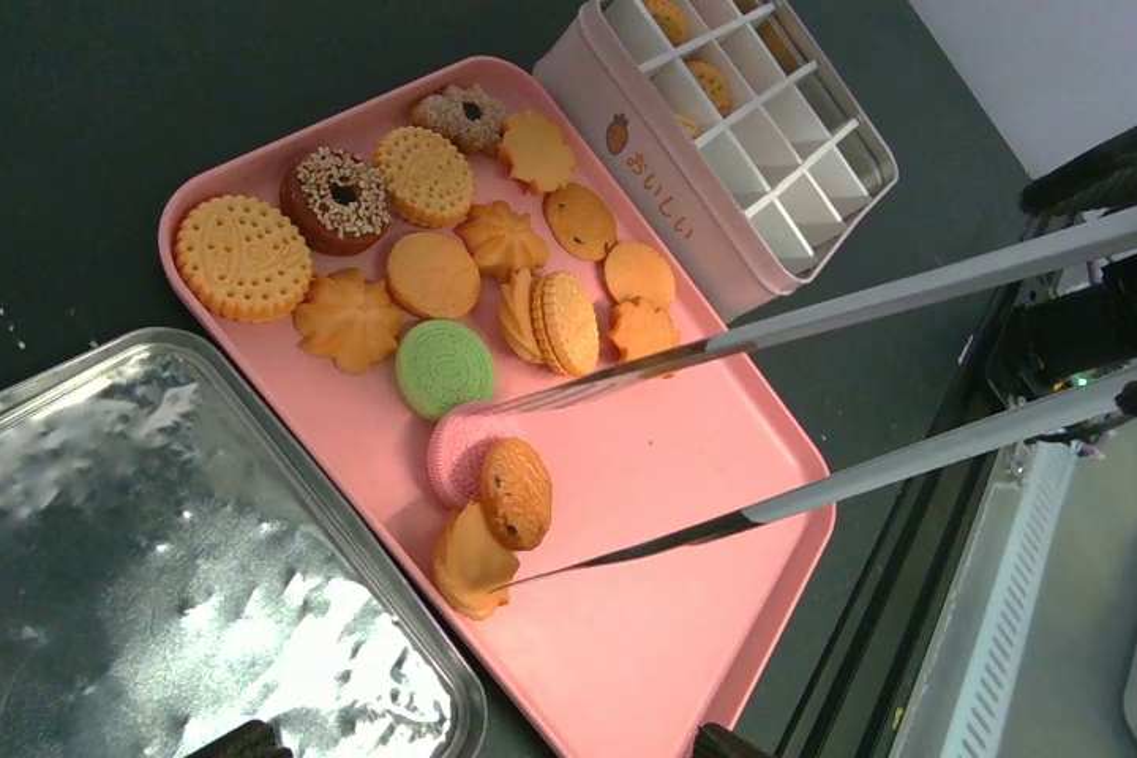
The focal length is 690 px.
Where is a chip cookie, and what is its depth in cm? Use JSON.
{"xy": [518, 490], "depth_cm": 26.0}
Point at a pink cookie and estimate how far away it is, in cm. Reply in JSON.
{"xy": [455, 458], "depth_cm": 26.3}
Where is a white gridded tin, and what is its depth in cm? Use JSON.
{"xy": [648, 172], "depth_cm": 35.0}
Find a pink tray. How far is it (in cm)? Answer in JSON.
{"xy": [671, 466], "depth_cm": 33.2}
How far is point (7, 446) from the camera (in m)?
0.203
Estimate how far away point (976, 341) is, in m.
0.532
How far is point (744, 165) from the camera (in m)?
0.357
